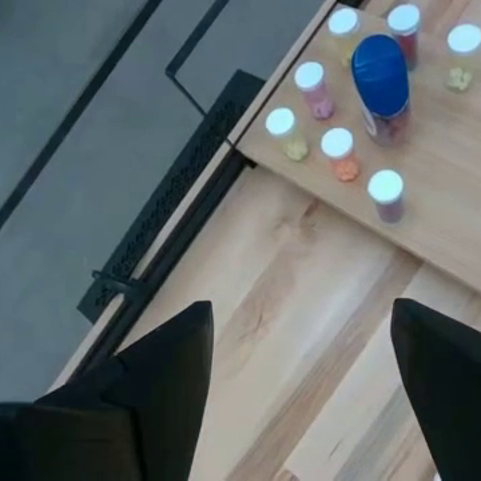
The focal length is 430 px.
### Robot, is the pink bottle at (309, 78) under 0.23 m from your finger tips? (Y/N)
N

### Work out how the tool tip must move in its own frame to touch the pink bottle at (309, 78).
right: 0.030 m, up: 0.064 m and forward: 0.315 m

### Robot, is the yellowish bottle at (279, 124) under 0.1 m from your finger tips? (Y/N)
N

